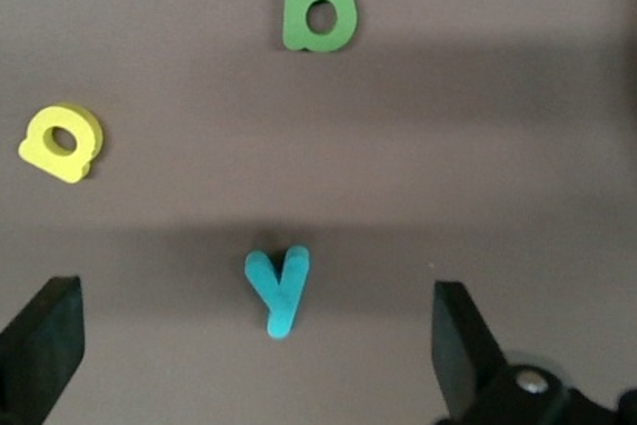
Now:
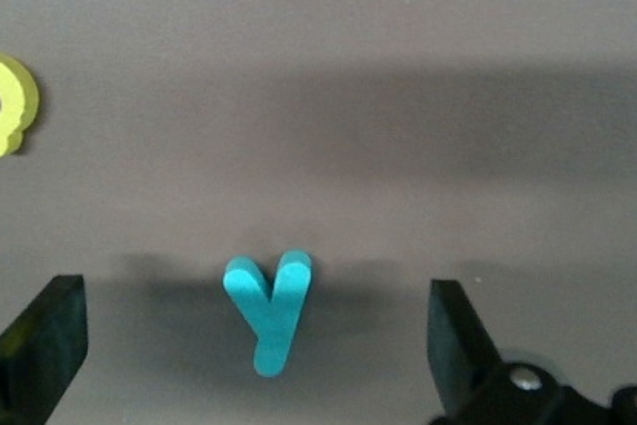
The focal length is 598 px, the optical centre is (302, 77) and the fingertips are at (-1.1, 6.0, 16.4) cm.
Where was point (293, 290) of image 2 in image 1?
[297, 277]
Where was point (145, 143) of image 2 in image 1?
[183, 170]
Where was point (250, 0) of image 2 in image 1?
[262, 67]
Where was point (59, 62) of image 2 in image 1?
[118, 111]
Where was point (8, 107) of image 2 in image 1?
[82, 145]
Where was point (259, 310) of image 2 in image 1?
[270, 290]
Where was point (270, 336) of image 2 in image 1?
[279, 309]
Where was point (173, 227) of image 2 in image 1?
[204, 229]
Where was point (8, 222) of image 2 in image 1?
[79, 228]
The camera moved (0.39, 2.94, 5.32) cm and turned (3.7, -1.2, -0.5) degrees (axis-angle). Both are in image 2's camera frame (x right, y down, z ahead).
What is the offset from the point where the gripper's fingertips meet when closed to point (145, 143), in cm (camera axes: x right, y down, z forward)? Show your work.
Match in image 1: (183, 170)
Lens distortion: small
With the camera's turn undone = (183, 170) rotated by (-3.7, 1.2, 0.5) degrees = (194, 209)
Disparity in y = 209 - 143 = 66 px
Pixels from centre = 209 - 77 = 132 px
Depth = (focal length * move down - pixels from centre * move ahead) / disparity = (598 * 2.94 - 132 * 5.32) / 66 = (1758.12 - 702.24) / 66 = 1055.88 / 66 = 16.0 cm
Right of the camera = (x - centre x) * depth / focal length = (145 - 302) * 16.0 / 598 = -4.2 cm
Down from the camera = (y - centre y) * depth / focal length = (143 - 77) * 16.0 / 598 = 1.8 cm
From the fingertips = (right, down, depth) - fingertips = (-4.2, 1.8, 16.0) - (-1.1, 6.0, 16.4) = (-3.1, -4.2, -0.4) cm
Between the fingers? no
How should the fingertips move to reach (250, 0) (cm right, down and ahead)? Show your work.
Match in image 1: (262, 67)
Lens distortion: small
With the camera's turn undone = (262, 67) rotated by (-3.7, 1.2, 0.5) degrees = (274, 105)
Disparity in y = 105 - 0 = 105 px
Pixels from centre = 105 - 77 = 28 px
Depth = (focal length * move down - pixels from centre * move ahead) / disparity = (598 * 2.94 - 28 * 5.32) / 105 = (1758.12 - 148.96) / 105 = 1609.16 / 105 = 15.3 cm
Right of the camera = (x - centre x) * depth / focal length = (250 - 302) * 15.3 / 598 = -1.3 cm
Down from the camera = (y - centre y) * depth / focal length = (0 - 77) * 15.3 / 598 = -2.0 cm
From the fingertips = (right, down, depth) - fingertips = (-1.3, -2.0, 15.3) - (-1.1, 6.0, 16.4) = (-0.2, -8.0, -1.1) cm
Between the fingers? no
